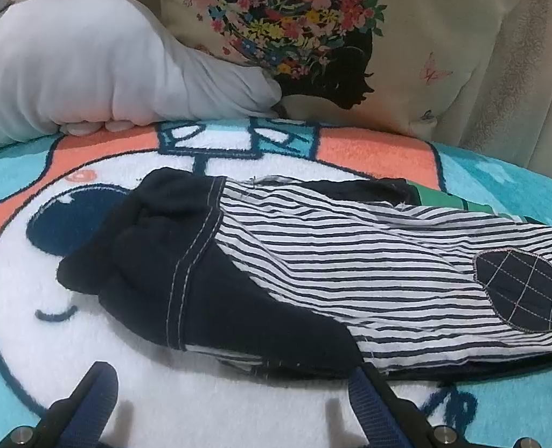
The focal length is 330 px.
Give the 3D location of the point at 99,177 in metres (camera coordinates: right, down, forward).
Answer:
(-0.155, -0.047, 0.267)

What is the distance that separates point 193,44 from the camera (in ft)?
1.026

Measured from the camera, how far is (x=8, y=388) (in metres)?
0.115

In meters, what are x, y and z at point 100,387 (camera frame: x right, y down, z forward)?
(-0.057, 0.053, 0.088)

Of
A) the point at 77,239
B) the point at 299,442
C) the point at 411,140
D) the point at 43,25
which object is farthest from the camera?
the point at 411,140

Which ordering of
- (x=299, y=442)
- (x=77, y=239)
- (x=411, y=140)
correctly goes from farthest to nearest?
(x=411, y=140) → (x=77, y=239) → (x=299, y=442)

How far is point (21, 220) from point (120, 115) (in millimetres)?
158

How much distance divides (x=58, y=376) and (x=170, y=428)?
2.63 inches

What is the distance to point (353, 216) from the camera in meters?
0.211

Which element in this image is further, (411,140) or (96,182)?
(411,140)

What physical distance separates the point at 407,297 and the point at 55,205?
27.0cm

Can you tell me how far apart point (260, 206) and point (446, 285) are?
123 millimetres

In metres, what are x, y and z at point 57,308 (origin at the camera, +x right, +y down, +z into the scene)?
(-0.125, 0.045, 0.157)

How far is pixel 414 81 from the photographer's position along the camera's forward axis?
0.296 m

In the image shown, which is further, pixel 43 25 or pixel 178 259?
pixel 43 25

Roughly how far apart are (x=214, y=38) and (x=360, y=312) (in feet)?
0.943

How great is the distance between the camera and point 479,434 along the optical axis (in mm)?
118

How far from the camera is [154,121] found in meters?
0.343

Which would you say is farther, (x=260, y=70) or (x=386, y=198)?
(x=260, y=70)

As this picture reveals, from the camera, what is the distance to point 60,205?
0.234 metres

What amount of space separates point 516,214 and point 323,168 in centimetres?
20.9

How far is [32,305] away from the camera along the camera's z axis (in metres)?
0.156

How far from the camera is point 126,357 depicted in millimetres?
141
